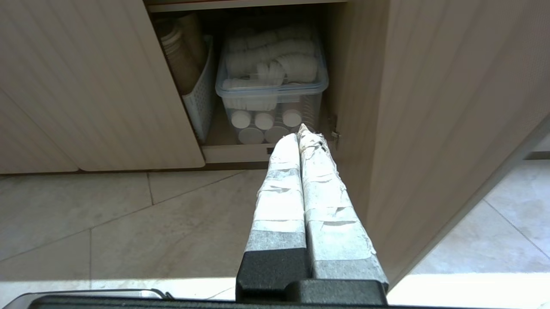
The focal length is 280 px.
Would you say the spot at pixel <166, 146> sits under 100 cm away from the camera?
Yep

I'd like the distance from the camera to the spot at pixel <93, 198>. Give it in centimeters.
88.1 cm

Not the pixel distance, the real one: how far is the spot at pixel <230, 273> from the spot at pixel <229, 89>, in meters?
0.480 m

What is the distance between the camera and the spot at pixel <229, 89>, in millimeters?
722 mm

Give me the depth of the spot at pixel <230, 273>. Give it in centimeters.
71.1 cm

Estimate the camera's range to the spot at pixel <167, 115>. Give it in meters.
0.707 m

